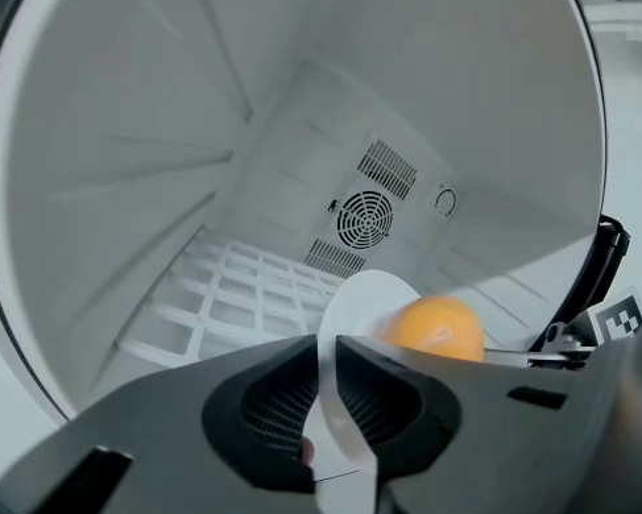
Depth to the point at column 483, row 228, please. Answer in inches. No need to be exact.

10 in from the camera.

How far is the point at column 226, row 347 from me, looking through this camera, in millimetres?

I'd say 101 mm.

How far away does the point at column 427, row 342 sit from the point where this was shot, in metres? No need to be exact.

Its depth is about 0.11 m.

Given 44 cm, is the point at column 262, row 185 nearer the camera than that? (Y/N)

Y

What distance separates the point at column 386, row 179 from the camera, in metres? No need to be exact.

Looks like 0.24 m.

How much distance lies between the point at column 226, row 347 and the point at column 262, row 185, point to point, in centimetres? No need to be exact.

Close to 17 cm.

